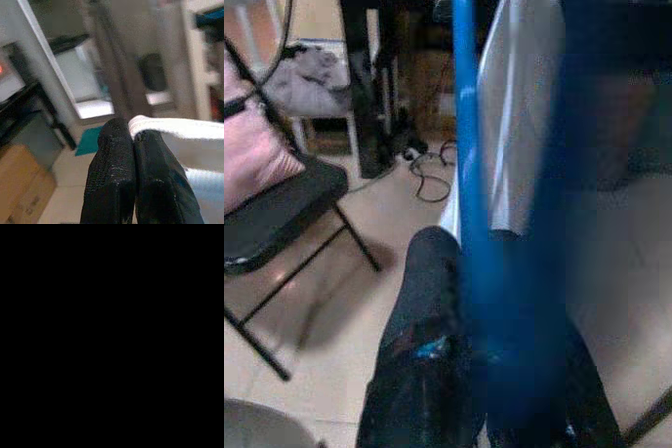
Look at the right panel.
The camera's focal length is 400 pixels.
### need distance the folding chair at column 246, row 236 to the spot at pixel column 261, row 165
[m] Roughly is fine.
0.18 m

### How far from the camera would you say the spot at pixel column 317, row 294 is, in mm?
1260 mm

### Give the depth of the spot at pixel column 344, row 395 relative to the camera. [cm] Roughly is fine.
100 cm

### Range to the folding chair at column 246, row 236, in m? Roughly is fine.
0.85 m

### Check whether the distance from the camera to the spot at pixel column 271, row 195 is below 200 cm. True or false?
true

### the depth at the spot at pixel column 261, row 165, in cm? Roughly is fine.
91 cm

